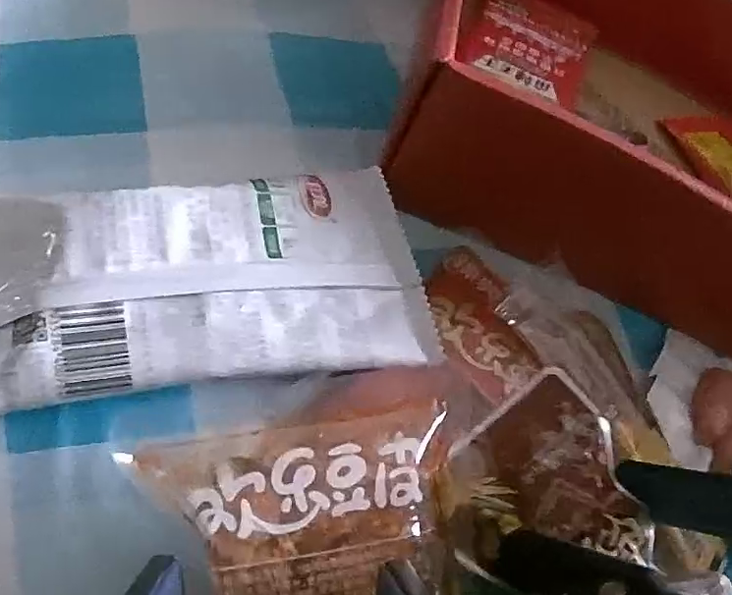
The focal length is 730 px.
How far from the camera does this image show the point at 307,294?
0.715 ft

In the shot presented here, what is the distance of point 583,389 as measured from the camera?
9.33 inches

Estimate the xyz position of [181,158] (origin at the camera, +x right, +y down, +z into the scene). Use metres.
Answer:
(-0.064, -0.050, 0.254)

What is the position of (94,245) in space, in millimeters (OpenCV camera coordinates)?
(-75, -16, 198)

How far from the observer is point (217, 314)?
205 millimetres

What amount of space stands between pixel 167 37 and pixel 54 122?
0.06 meters

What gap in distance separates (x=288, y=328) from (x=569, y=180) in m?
0.11

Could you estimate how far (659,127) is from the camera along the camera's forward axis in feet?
1.19

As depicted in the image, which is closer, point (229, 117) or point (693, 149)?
point (229, 117)

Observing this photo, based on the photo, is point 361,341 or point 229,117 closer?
point 361,341

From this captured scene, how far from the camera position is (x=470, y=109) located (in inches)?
9.01

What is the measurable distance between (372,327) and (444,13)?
109 millimetres

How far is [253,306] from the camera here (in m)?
0.21

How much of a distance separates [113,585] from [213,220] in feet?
0.36

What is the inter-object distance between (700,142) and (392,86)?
0.547 feet

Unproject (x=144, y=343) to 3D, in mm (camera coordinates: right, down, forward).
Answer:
(-60, 12, 195)

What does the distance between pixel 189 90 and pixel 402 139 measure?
0.09 meters

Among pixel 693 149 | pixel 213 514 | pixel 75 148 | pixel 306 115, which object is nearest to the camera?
pixel 213 514

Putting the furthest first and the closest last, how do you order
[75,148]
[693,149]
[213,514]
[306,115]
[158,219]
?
1. [693,149]
2. [306,115]
3. [75,148]
4. [158,219]
5. [213,514]

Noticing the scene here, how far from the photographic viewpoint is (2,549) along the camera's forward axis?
176 mm

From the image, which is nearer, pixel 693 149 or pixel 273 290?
pixel 273 290

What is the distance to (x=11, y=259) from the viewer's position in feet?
0.64

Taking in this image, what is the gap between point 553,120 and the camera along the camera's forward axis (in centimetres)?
22.5
